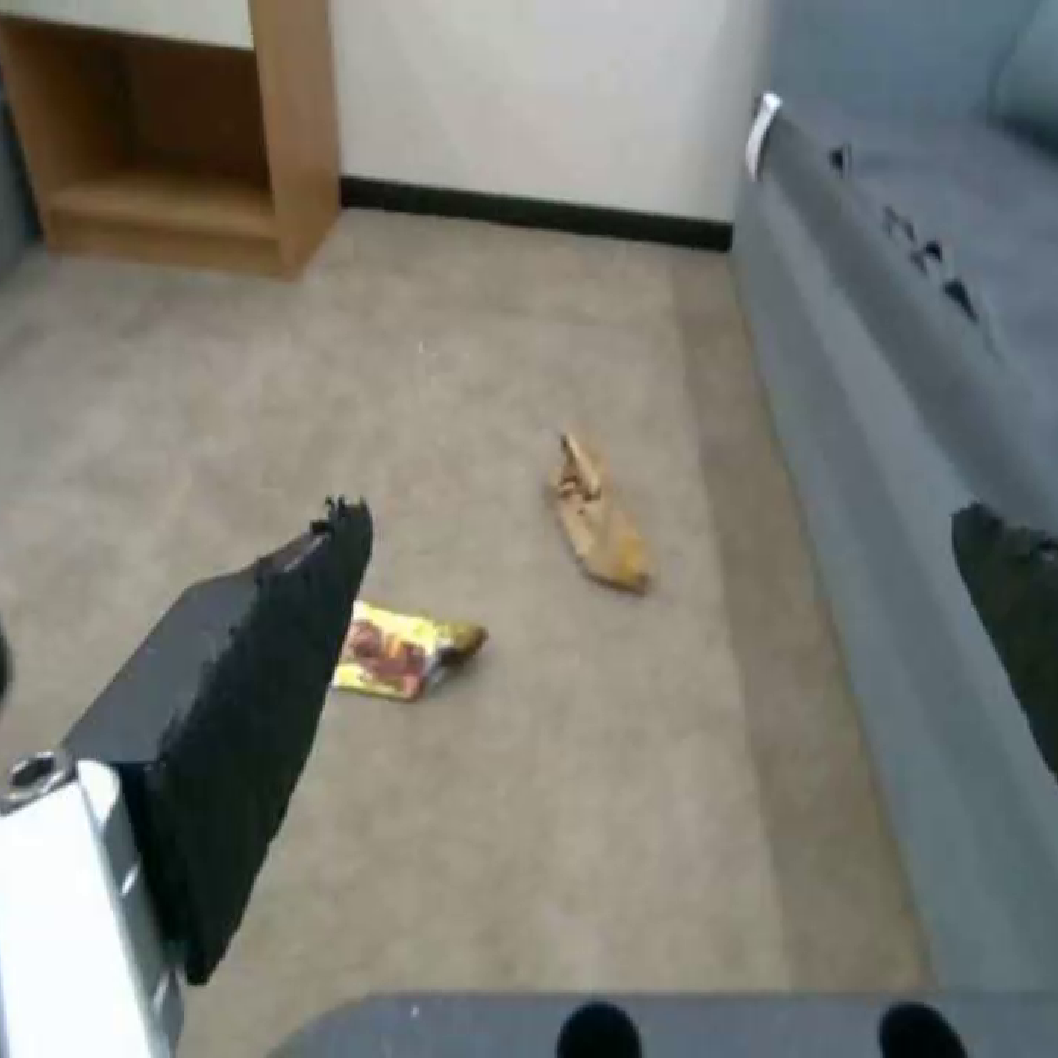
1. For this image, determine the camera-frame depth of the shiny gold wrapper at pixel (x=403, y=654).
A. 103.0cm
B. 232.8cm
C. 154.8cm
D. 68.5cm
D
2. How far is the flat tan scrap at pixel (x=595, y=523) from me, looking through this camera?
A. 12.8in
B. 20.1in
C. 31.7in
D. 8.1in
C
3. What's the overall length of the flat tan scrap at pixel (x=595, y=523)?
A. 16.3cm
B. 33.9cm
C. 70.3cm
A
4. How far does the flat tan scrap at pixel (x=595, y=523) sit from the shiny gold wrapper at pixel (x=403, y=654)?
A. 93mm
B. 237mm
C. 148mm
B
